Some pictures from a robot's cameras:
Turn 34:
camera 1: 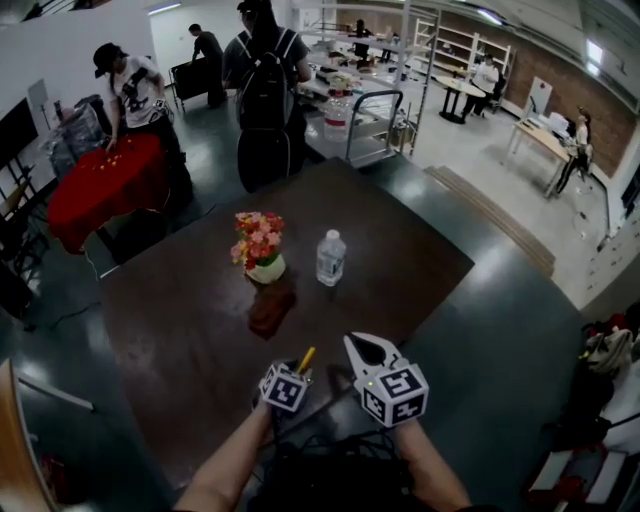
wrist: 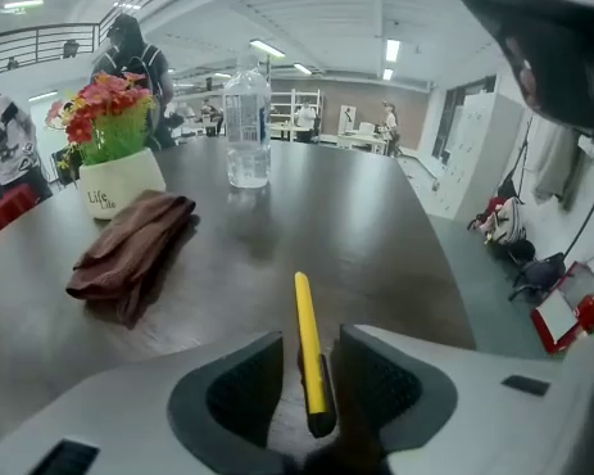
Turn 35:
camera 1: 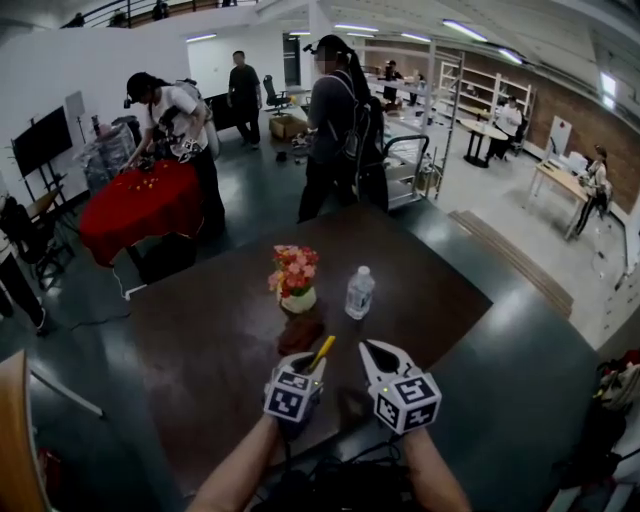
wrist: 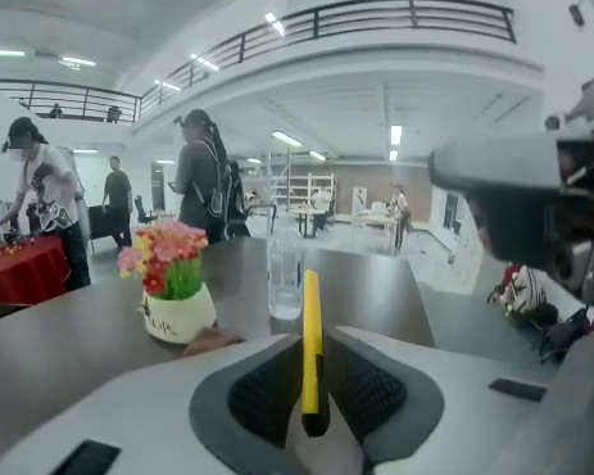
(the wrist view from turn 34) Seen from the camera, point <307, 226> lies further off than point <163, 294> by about 8.7 cm.
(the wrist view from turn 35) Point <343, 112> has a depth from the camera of 314.1 cm.
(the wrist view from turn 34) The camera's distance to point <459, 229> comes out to 164.2 cm.
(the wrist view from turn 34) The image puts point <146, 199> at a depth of 19.5 cm.
